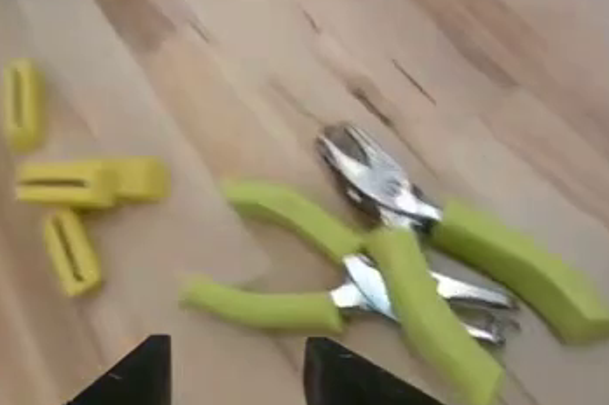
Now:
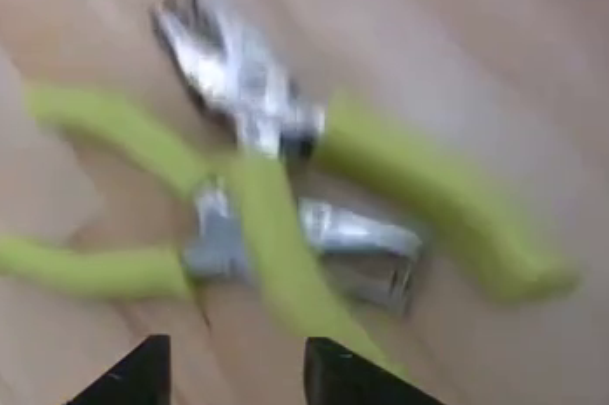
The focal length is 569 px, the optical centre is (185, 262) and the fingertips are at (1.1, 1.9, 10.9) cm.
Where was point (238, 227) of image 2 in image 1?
[383, 279]
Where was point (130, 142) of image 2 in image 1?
[302, 219]
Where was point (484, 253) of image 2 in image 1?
[555, 308]
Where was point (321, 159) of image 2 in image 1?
[438, 240]
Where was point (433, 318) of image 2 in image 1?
[521, 353]
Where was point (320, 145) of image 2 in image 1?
[439, 230]
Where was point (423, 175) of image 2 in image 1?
[511, 252]
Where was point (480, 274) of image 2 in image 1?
[553, 323]
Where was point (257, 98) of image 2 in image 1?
[392, 198]
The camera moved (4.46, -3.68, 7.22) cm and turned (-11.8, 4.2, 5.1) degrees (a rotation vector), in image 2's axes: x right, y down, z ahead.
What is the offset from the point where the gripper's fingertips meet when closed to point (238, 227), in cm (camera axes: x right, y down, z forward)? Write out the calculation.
Match in image 1: (383, 279)
Lens distortion: small
Corrected for the turn = (383, 279) rotated by (11.8, -4.2, -5.1) degrees = (336, 146)
Disparity in x = 336 − 238 = 98 px
Pixels from centre = 336 − 185 = 151 px
Depth = (focal length × move right − pixels from centre × move ahead) / disparity = (569 × 4.46 − 151 × 7.22) / 98 = (2537.74 − 1090.22) / 98 = 1447.52 / 98 = 14.8 cm
Right of the camera = (x − centre x) × depth / focal length = (238 − 185) × 14.8 / 569 = 1.4 cm
Down from the camera = (y − centre y) × depth / focal length = (227 − 262) × 14.8 / 569 = -0.9 cm
From the fingertips = (right, down, depth) − fingertips = (1.4, -0.9, 14.8) − (1.1, 1.9, 10.9) = (0.3, -2.8, 3.9) cm
Between the fingers? no
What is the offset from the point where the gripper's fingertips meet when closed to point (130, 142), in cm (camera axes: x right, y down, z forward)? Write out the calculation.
Match in image 1: (302, 219)
Lens distortion: small
Corrected for the turn = (302, 219) rotated by (11.8, -4.2, -5.1) degrees = (253, 90)
Disparity in x = 253 − 130 = 123 px
Pixels from centre = 253 − 185 = 68 px
Depth = (focal length × move right − pixels from centre × move ahead) / disparity = (569 × 4.46 − 68 × 7.22) / 123 = (2537.74 − 490.96) / 123 = 2046.78 / 123 = 16.6 cm
Right of the camera = (x − centre x) × depth / focal length = (130 − 185) × 16.6 / 569 = -1.6 cm
Down from the camera = (y − centre y) × depth / focal length = (142 − 262) × 16.6 / 569 = -3.5 cm
From the fingertips = (right, down, depth) − fingertips = (-1.6, -3.5, 16.6) − (1.1, 1.9, 10.9) = (-2.7, -5.4, 5.7) cm
Between the fingers? no
